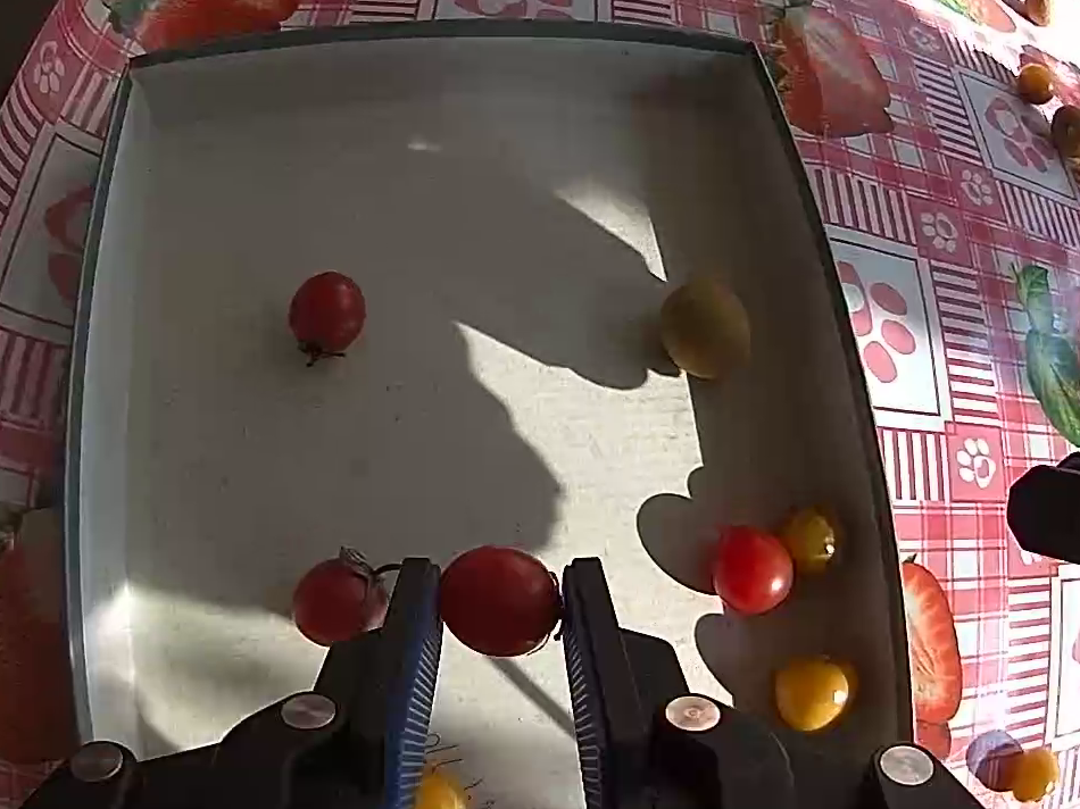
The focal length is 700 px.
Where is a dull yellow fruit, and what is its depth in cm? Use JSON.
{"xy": [700, 317], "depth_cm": 18.8}
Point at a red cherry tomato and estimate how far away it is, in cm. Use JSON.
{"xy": [498, 599], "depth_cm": 11.7}
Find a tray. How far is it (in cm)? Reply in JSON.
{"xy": [511, 189], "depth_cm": 22.1}
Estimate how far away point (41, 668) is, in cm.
16.3
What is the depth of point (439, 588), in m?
0.121
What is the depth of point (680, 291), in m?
0.193
